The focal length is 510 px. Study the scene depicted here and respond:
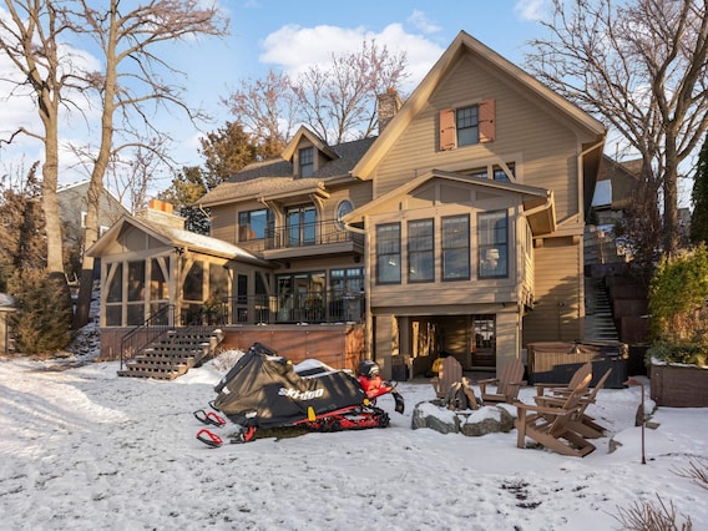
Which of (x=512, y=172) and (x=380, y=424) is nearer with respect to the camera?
(x=380, y=424)

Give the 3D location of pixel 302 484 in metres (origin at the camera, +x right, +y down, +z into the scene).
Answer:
(-0.54, 2.30, 5.36)

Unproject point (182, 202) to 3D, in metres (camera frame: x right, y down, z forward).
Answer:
(-11.03, -4.06, 33.04)

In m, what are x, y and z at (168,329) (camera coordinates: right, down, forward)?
(-5.76, 2.00, 15.99)

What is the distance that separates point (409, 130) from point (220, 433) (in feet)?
41.8

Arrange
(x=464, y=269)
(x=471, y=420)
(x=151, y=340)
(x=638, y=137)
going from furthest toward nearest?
(x=638, y=137) → (x=151, y=340) → (x=464, y=269) → (x=471, y=420)

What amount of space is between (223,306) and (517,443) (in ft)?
42.0

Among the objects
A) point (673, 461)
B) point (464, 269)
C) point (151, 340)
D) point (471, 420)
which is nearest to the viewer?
point (673, 461)

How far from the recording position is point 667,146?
17789mm

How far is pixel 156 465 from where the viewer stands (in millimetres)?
6289

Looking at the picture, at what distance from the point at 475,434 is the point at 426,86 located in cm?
1265

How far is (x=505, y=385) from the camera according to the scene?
859 cm

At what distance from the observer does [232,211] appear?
857 inches

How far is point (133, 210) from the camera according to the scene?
37918 mm

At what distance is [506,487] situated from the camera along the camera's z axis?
4.96 metres

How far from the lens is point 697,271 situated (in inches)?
461

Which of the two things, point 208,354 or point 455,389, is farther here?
point 208,354

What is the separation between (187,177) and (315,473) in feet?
101

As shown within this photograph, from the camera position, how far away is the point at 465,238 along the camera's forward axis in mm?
13049

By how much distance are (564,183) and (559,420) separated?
35.1 ft

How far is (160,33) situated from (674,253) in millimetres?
24317

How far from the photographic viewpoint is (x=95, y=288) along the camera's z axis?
29.3 meters

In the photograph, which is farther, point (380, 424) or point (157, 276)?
point (157, 276)
